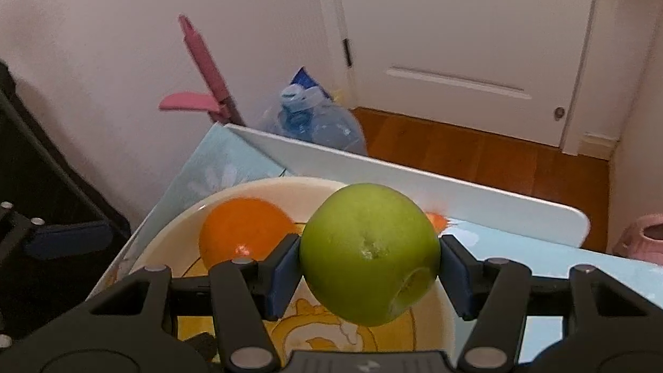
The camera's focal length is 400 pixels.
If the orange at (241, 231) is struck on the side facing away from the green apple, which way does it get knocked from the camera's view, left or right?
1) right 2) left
1) right
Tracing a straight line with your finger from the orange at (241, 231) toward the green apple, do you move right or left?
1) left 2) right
2) right
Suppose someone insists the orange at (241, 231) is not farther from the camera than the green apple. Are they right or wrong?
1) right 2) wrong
2) wrong
